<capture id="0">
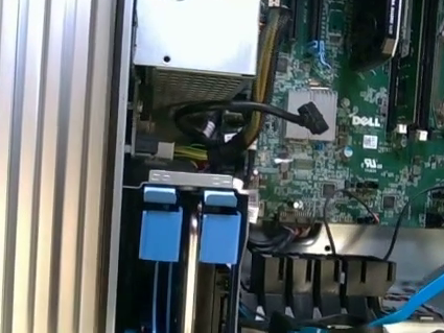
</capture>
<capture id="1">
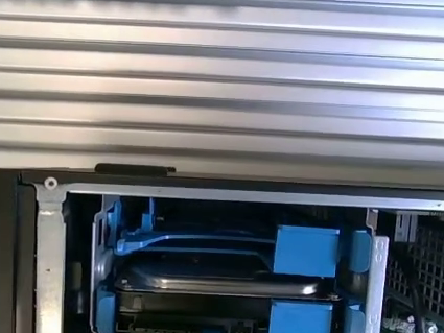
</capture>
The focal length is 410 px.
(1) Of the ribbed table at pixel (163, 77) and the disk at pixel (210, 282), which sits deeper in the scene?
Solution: The ribbed table.
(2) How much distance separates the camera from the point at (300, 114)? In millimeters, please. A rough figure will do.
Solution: 340 millimeters.
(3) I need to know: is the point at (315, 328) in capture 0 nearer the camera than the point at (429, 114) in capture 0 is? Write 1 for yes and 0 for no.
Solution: 1
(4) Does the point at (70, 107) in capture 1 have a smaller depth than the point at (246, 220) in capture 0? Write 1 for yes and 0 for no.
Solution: 0
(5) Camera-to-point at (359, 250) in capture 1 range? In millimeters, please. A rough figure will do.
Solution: 171 millimeters.
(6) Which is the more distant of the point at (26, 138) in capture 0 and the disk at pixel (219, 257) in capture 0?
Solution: The point at (26, 138) in capture 0.
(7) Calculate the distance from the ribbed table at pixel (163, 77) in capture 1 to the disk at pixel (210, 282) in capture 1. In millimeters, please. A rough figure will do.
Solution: 199 millimeters.
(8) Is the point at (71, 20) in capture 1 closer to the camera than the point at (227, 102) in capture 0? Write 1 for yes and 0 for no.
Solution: 0
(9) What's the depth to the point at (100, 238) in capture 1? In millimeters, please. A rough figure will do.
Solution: 177 millimeters.
